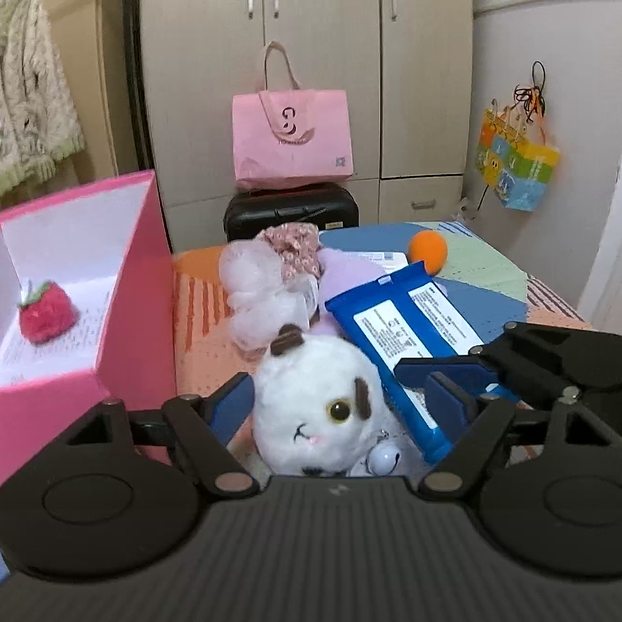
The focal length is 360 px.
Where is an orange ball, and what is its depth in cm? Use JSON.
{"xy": [427, 247], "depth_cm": 33.7}
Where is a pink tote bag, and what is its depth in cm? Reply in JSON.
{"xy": [291, 137], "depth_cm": 86.2}
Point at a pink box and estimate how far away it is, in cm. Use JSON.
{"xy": [97, 238], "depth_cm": 31.0}
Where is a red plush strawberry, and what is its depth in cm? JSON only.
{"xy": [46, 314], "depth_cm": 23.7}
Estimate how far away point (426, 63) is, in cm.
93.8
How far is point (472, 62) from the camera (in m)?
0.996
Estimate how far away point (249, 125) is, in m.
0.838
